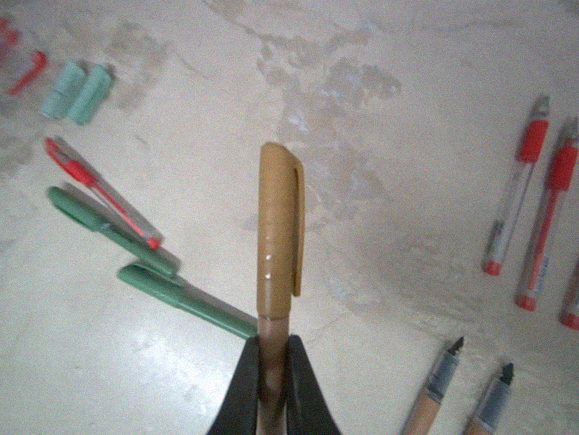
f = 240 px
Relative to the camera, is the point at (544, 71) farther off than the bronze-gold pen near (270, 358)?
yes
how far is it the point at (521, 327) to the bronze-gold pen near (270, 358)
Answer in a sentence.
The straight-line distance between the point at (521, 327) and the bronze-gold pen near (270, 358) is 19.9 centimetres.
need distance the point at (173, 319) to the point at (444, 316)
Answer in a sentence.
The distance separating the point at (173, 319) and the point at (444, 316) is roughly 20.7 centimetres.
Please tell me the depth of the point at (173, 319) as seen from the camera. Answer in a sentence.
Relative to the camera, the point at (173, 319) sits at a depth of 19.4 centimetres.
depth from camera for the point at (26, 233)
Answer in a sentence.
The distance from the camera to the point at (26, 233) is 21.1 centimetres.
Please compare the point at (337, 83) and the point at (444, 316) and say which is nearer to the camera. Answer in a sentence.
Of the point at (337, 83) and the point at (444, 316), nearest the camera position is the point at (444, 316).
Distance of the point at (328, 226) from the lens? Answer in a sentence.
The point at (328, 226) sits 19.9 centimetres from the camera.
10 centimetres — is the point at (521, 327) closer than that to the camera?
no
